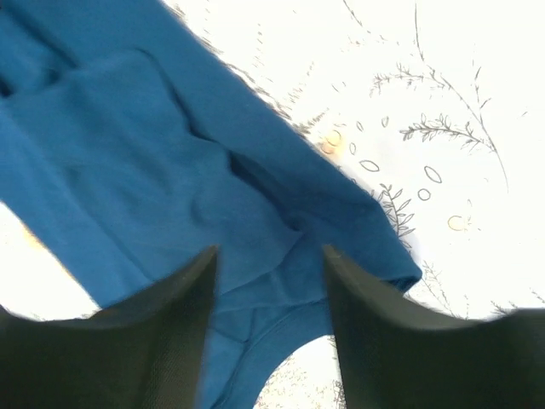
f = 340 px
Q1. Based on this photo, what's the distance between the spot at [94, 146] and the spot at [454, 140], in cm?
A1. Close to 20cm.

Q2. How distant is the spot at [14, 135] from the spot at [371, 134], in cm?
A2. About 26cm, straight-line.

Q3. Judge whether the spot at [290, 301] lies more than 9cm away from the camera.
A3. Yes

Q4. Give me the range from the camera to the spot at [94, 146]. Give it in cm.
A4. It's about 20cm away.

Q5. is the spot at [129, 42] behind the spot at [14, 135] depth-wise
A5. No

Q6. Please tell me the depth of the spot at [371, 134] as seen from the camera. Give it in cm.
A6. Close to 18cm.

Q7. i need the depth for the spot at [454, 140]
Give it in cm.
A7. The depth is 16cm.

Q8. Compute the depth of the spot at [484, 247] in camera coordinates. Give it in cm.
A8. About 17cm.

